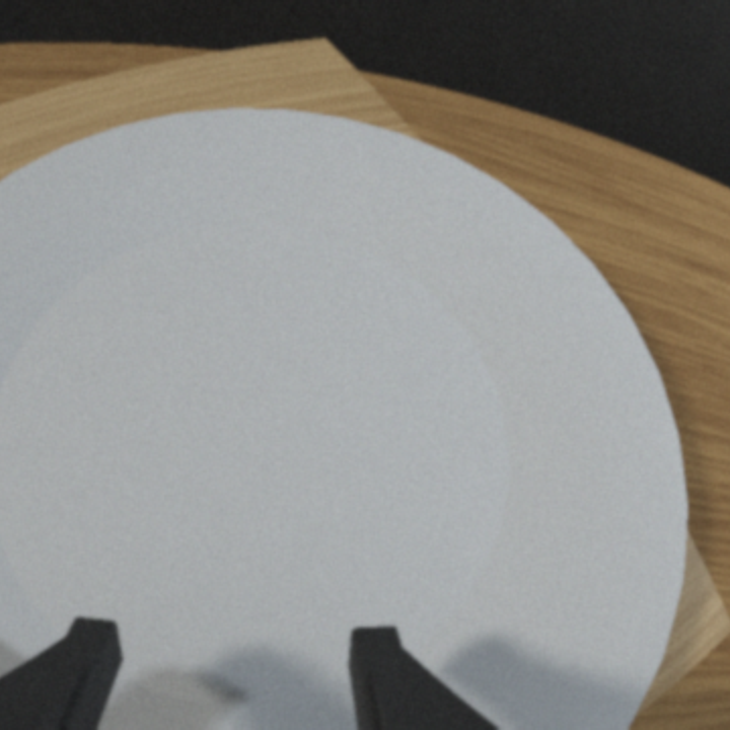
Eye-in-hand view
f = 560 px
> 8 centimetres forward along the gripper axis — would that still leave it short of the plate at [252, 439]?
No
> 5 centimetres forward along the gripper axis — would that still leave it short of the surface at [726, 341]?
Yes
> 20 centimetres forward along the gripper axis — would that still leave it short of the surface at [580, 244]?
No
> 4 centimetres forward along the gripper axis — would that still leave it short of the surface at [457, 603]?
No
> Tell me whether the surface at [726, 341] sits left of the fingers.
No
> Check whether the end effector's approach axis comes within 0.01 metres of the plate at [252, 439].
No
